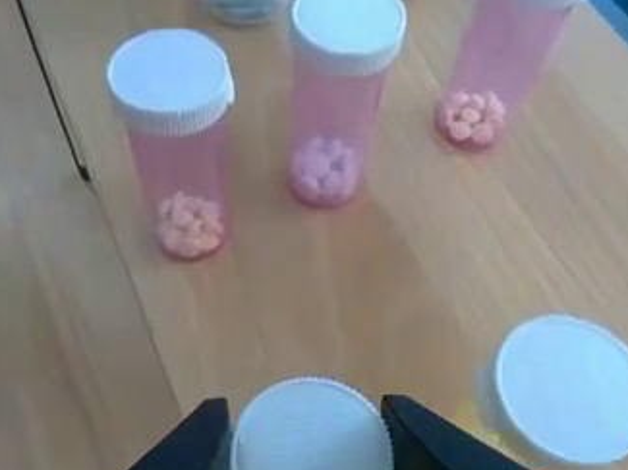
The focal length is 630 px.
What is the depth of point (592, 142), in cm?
20.7
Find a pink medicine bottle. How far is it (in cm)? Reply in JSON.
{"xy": [169, 72], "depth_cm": 13.4}
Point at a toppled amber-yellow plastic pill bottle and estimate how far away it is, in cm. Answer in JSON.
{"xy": [559, 411], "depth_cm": 10.2}
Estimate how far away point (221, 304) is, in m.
0.179
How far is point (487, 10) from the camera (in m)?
0.165
